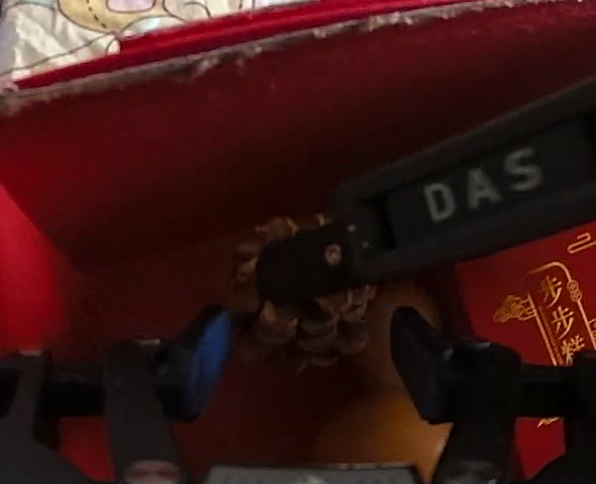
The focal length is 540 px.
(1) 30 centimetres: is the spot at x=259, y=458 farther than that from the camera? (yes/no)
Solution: no
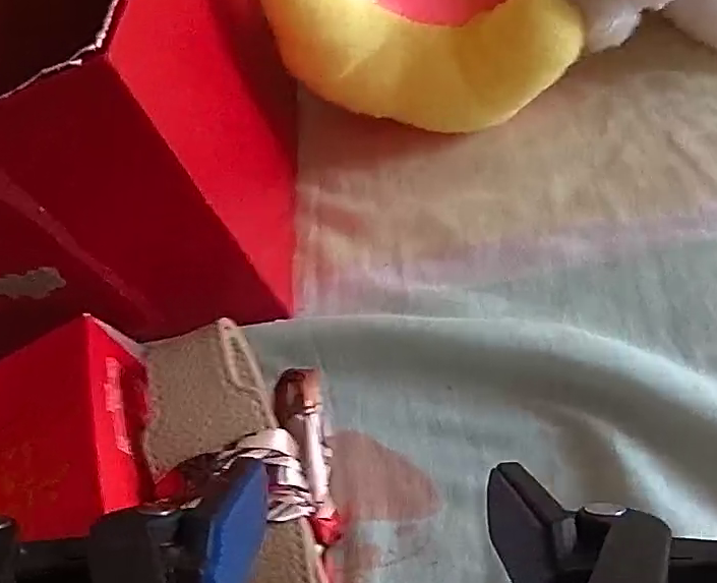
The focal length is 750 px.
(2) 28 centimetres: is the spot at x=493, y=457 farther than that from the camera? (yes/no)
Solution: no
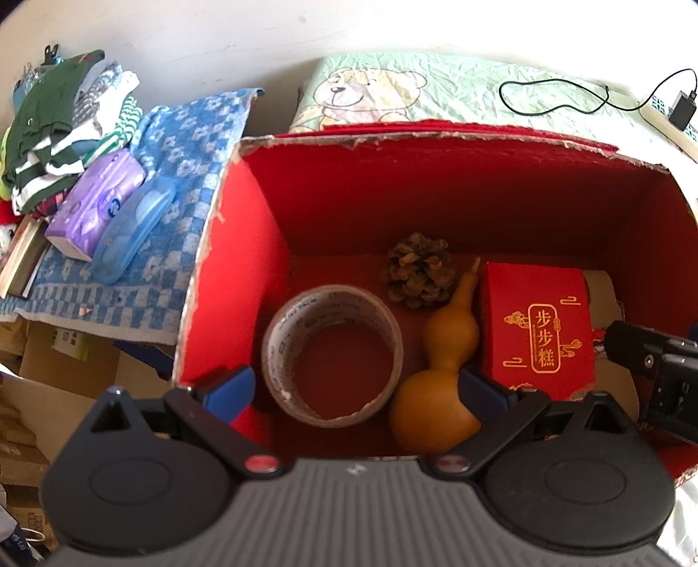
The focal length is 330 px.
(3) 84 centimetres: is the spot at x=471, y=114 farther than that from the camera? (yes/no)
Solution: no
